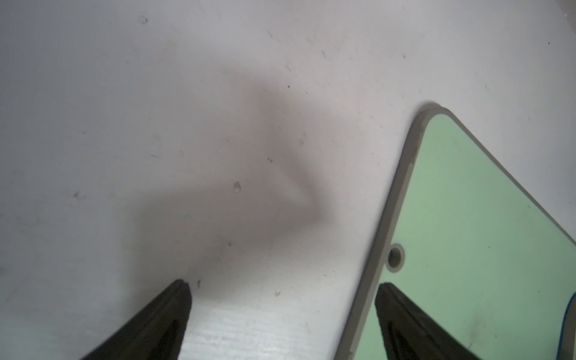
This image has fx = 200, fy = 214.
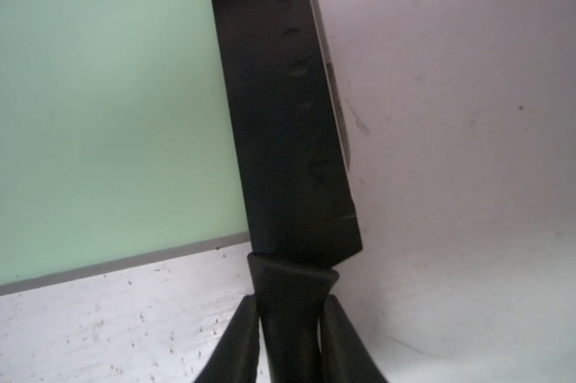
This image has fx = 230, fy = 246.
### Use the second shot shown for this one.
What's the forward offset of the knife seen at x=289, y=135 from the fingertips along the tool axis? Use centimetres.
3.0 cm

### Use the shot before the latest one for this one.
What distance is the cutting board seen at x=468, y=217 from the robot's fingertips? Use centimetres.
16.9 cm

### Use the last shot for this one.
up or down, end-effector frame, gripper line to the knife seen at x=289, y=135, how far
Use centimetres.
up by 6.1 cm

